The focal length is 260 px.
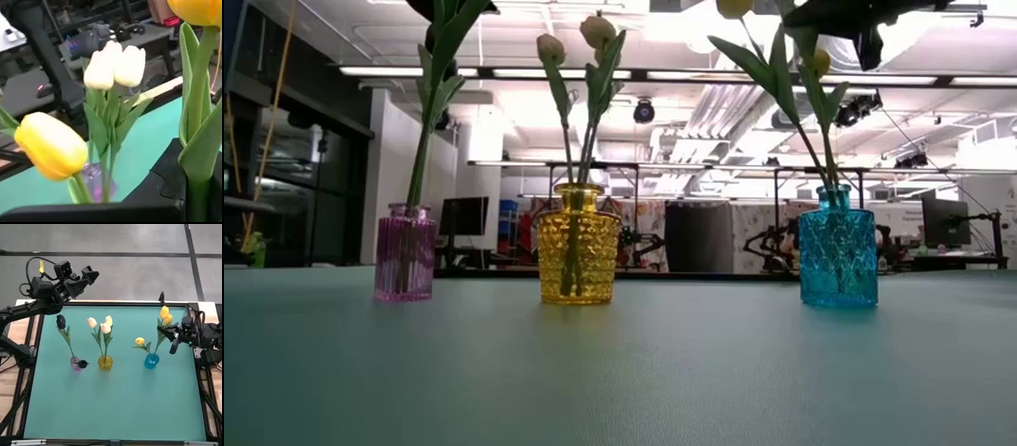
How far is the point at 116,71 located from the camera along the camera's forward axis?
29.2cm

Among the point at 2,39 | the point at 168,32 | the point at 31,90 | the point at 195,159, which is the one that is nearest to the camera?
the point at 195,159

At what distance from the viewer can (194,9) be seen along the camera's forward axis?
7.8 centimetres

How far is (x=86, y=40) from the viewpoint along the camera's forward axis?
1.296m

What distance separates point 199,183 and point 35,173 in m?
0.714

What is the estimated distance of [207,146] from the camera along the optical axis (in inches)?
2.87

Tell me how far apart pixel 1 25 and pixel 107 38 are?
2.854 metres

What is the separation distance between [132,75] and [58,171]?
0.518 feet

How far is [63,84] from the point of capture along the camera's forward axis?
698 mm

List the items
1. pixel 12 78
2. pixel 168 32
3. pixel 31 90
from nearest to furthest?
pixel 168 32
pixel 31 90
pixel 12 78

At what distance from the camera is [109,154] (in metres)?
0.335

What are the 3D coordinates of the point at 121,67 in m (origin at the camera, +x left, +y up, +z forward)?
(-0.013, 0.049, 0.291)

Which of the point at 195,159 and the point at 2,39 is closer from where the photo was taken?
the point at 195,159

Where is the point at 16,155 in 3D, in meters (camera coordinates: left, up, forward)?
(0.240, -0.117, 0.751)

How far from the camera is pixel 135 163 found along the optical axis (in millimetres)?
616

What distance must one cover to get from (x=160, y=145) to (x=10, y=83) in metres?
1.192

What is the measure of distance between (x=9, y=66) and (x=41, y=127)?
3.918 meters

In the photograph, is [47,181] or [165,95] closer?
[47,181]

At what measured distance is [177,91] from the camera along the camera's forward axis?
2.826ft

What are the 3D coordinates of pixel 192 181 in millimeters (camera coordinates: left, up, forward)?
(-25, -22, 77)

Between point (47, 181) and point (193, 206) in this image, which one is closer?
point (193, 206)

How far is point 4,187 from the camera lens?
738mm

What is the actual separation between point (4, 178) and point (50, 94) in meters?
0.432
